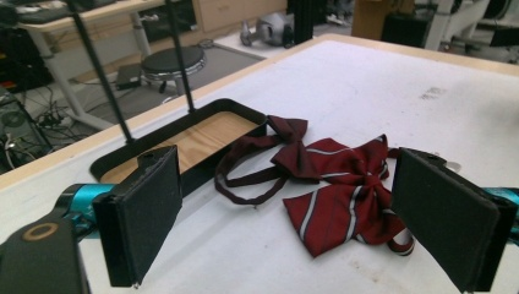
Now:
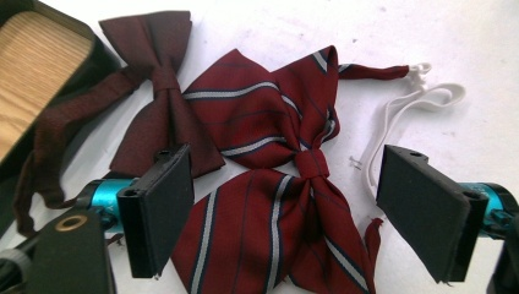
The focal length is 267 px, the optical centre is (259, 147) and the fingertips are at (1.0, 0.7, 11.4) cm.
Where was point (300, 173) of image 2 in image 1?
[367, 184]
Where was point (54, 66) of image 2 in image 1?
[236, 130]
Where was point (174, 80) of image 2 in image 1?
[301, 140]
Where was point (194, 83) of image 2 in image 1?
[309, 145]
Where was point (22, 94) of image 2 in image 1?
[218, 138]
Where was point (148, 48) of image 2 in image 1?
[289, 126]
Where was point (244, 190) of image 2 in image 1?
[333, 192]
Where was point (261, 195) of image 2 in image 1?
[343, 195]
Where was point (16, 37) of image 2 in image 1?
[219, 118]
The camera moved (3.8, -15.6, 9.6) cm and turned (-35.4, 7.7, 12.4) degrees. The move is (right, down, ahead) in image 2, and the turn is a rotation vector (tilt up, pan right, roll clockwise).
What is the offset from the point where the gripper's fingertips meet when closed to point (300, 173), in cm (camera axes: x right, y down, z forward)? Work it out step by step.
Match in image 1: (367, 184)
Lens distortion: small
With the camera's turn undone = (367, 184) rotated by (35.4, -7.7, -12.4) degrees = (325, -13)
Parallax in y = -13 − 173 = -186 px
Pixels from centre = -13 − 147 = -160 px
Depth = (focal length × move down − pixels from centre × move ahead) ÷ parallax = (267 × (-15.6) − (-160) × 9.6) ÷ (-186) = (-4165.2 − (-1536)) ÷ (-186) = -2629.2 ÷ (-186) = 14.1 cm
Right of the camera = (x − centre x) × depth ÷ focal length = (300 − 259) × 14.1 ÷ 267 = 2.2 cm
Down from the camera = (y − centre y) × depth ÷ focal length = (173 − 147) × 14.1 ÷ 267 = 1.4 cm
From the fingertips = (right, down, depth) − fingertips = (2.2, 1.4, 14.1) − (1.0, 0.7, 11.4) = (1.2, 0.7, 2.7) cm
Is that point where the fingertips would close? no
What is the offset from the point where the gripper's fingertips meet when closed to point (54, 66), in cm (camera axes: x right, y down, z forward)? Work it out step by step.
Match in image 1: (236, 130)
Lens distortion: small
With the camera's turn undone = (236, 130) rotated by (35.4, -7.7, -12.4) degrees = (160, -58)
Parallax in y = -58 − 66 = -124 px
Pixels from centre = -58 − 147 = -205 px
Depth = (focal length × move down − pixels from centre × move ahead) ÷ parallax = (267 × (-15.6) − (-205) × 9.6) ÷ (-124) = (-4165.2 − (-1968)) ÷ (-124) = -2197.2 ÷ (-124) = 17.7 cm
Right of the camera ≈ -13.8 cm
Down from the camera ≈ -5.4 cm
From the fingertips = (right, down, depth) − fingertips = (-13.8, -5.4, 17.7) − (1.0, 0.7, 11.4) = (-14.8, -6.1, 6.3) cm
Is that point where the fingertips would close? no
